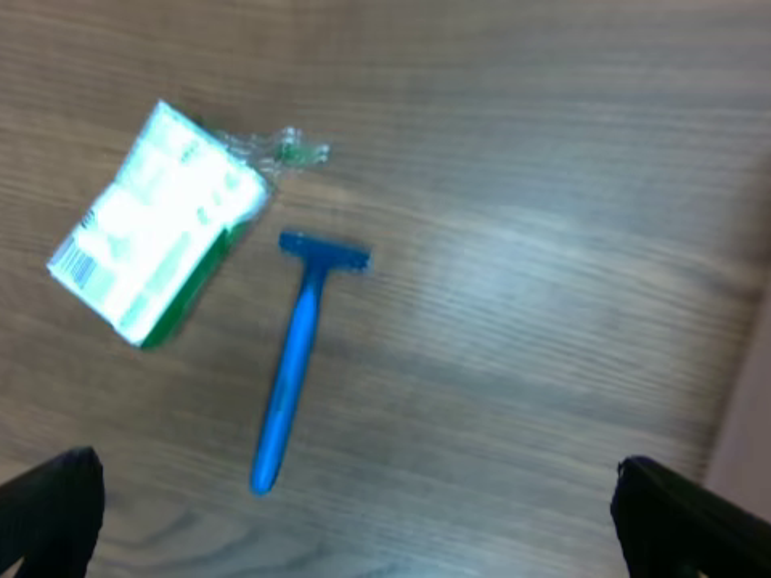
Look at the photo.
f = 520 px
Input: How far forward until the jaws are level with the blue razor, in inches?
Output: 5 in
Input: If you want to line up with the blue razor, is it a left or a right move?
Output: left
